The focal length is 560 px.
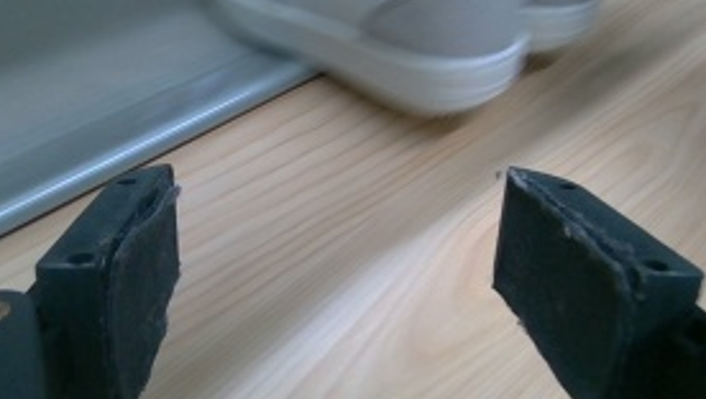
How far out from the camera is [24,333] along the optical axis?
0.06m

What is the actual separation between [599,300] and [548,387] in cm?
11.1

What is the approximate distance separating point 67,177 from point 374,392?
0.12m

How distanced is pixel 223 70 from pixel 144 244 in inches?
6.70

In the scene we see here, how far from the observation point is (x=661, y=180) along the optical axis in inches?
9.70

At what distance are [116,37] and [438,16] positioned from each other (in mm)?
142

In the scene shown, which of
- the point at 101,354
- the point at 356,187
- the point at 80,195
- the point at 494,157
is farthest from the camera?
the point at 494,157

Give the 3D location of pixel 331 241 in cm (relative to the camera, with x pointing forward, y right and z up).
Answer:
(19.4, -0.8, -1.4)

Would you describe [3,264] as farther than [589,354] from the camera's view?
Yes

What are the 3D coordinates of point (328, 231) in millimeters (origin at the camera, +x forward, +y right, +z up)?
(196, -9, -11)

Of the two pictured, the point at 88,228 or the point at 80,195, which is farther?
the point at 80,195

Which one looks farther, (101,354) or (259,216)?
(259,216)

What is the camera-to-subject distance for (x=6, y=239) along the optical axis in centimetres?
17.0

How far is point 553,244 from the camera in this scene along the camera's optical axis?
0.290ft

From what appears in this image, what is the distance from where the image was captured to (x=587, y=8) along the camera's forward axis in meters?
0.24

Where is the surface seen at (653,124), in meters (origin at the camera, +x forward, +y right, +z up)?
(0.270, 0.136, 0.035)

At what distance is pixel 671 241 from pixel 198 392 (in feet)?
0.59

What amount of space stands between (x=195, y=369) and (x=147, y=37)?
156 mm

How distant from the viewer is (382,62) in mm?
217

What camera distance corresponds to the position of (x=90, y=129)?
0.20m

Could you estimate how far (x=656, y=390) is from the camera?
0.08m

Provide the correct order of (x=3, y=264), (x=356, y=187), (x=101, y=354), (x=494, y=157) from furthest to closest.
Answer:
(x=494, y=157) > (x=356, y=187) > (x=3, y=264) > (x=101, y=354)

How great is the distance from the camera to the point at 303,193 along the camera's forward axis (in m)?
0.20
